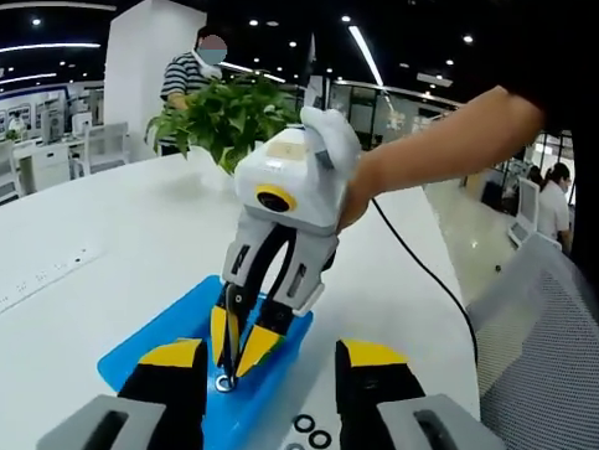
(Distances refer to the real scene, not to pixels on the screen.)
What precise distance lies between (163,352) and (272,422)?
15.2cm

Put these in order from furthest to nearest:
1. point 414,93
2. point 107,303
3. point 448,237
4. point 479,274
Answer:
point 414,93
point 448,237
point 479,274
point 107,303

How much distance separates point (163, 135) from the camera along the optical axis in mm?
548

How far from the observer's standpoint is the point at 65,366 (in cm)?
15.5

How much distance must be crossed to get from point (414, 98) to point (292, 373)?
6.433 metres

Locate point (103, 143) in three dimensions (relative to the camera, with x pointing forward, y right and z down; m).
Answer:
(1.909, -1.856, -0.801)

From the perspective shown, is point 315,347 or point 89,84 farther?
point 89,84

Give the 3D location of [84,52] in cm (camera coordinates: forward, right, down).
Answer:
(280.3, -386.0, -327.9)

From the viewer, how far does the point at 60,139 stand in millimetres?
1787

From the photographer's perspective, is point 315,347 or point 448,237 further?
point 448,237

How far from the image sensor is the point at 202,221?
51.8 cm

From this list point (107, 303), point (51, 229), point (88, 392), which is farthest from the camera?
point (51, 229)

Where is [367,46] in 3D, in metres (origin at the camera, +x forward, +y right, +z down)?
(3.946, 1.371, -3.291)

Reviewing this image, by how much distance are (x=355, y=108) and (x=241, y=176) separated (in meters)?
6.229

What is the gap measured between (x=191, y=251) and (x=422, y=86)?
638.9cm

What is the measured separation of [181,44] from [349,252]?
369.4 cm

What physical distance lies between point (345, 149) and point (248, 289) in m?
0.126

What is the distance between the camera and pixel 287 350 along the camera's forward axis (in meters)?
0.211

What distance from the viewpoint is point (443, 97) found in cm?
497.0

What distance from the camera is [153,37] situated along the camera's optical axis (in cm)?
225.2

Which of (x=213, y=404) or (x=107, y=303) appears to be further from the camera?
(x=107, y=303)

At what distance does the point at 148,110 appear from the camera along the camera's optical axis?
8.480ft

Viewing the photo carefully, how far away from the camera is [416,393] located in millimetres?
66
